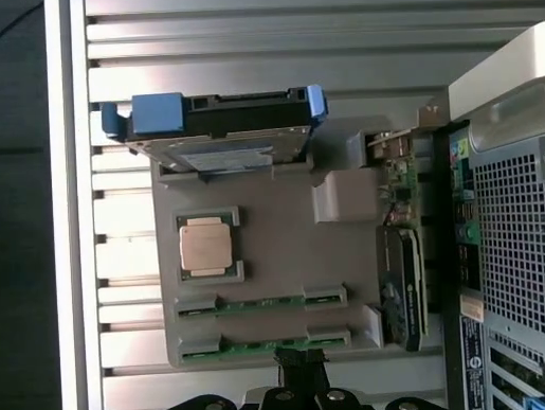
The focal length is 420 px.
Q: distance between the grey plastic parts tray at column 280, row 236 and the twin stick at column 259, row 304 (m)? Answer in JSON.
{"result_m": 0.061}
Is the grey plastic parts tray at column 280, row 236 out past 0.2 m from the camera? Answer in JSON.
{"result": true}
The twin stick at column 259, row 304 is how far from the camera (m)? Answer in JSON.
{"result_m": 0.359}
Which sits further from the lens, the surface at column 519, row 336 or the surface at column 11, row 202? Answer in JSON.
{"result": "surface at column 11, row 202"}
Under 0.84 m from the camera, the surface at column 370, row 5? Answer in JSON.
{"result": true}
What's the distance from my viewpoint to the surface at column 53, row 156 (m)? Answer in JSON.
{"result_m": 0.379}
